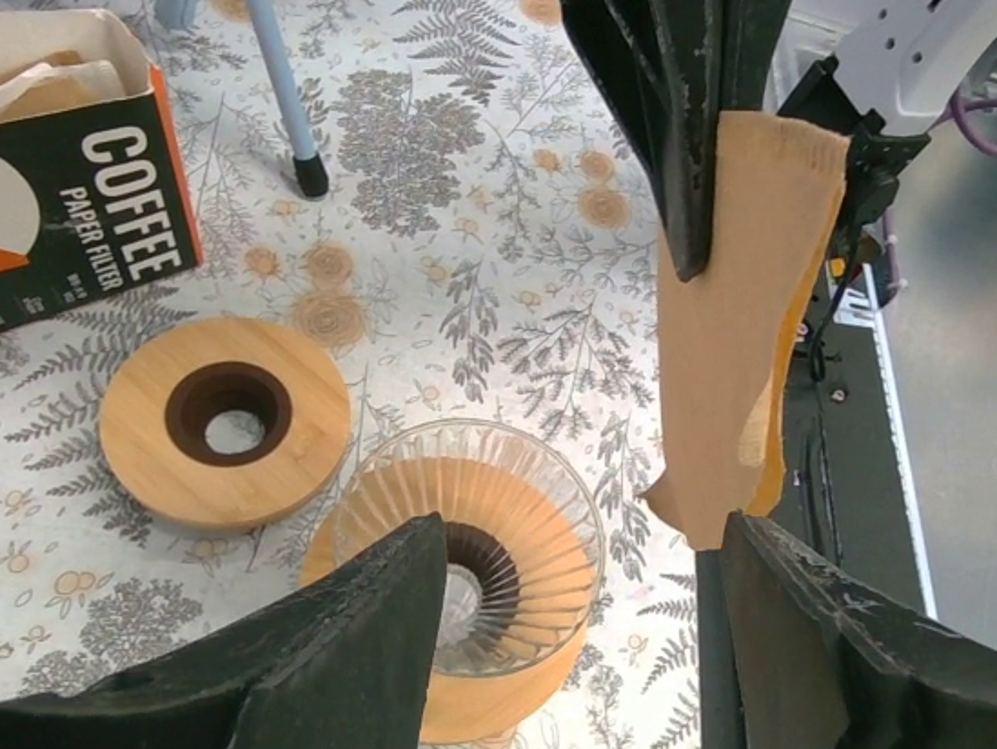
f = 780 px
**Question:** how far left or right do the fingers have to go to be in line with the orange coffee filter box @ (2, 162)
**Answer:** Laterally, the orange coffee filter box @ (2, 162) lies away from the gripper tips by 25.9 cm left.

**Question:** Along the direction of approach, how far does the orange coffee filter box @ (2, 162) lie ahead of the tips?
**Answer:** Along the gripper's pointing direction, the orange coffee filter box @ (2, 162) lies ahead of the fingertips by 22.6 cm.

